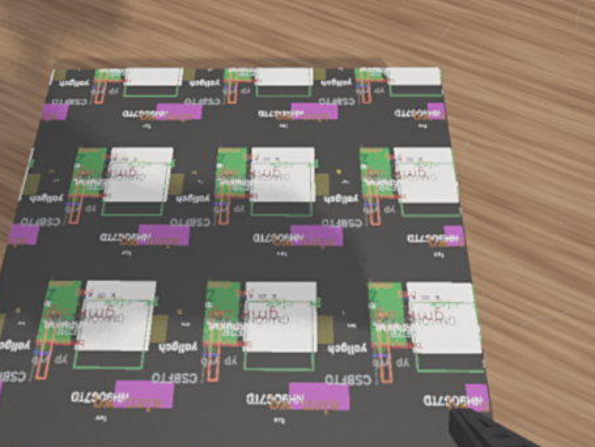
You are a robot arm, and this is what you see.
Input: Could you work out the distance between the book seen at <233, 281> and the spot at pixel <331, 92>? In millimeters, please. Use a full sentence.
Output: The estimated distance from the spot at pixel <331, 92> to the book seen at <233, 281> is 87 millimeters.
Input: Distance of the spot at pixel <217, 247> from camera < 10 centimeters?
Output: No.
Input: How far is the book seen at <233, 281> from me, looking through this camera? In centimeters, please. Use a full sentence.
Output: The z-distance from the camera to the book seen at <233, 281> is 17.1 centimeters.
